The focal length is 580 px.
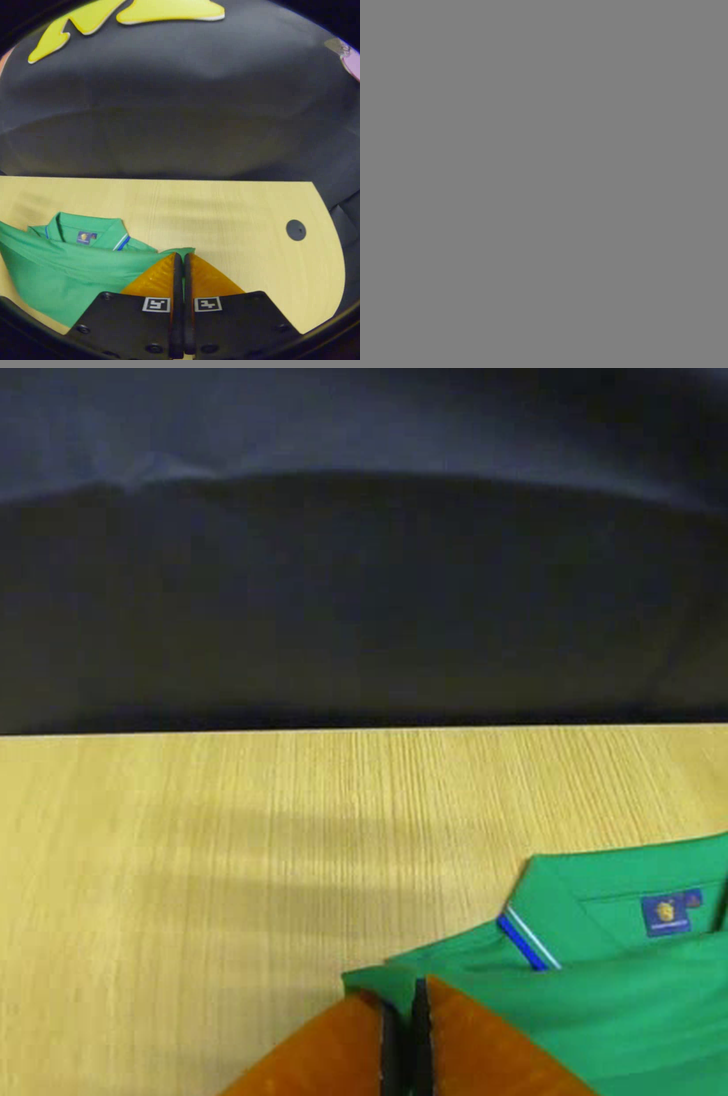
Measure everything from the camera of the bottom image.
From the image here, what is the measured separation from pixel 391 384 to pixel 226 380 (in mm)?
68

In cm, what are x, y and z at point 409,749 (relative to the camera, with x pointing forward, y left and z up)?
(34.9, -2.8, -1.2)

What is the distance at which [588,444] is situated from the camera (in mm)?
214

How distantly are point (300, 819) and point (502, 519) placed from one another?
210 mm

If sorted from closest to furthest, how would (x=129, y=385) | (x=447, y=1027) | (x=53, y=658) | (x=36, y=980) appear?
(x=447, y=1027) < (x=129, y=385) < (x=36, y=980) < (x=53, y=658)

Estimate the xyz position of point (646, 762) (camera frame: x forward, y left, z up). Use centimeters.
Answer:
(34.2, -18.7, -2.2)

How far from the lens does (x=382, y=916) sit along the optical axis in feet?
0.886

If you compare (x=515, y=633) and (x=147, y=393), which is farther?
(x=515, y=633)

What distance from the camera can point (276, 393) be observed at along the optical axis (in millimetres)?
194

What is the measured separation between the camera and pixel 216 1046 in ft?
0.724

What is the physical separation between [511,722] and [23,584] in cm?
31.3

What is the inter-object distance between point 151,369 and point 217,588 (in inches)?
5.13

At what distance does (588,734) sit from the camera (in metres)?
0.360

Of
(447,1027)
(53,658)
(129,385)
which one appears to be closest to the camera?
(447,1027)

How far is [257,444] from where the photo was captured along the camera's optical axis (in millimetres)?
212

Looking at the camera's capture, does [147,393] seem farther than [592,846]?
No

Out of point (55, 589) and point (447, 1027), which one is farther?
point (55, 589)

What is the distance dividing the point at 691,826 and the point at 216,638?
12.20 inches

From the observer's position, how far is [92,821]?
1.010ft

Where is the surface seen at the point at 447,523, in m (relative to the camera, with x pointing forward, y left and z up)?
(0.251, -0.038, 0.114)

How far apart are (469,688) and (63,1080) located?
0.340m

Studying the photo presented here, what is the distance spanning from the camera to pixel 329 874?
0.287 m

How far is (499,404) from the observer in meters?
0.201
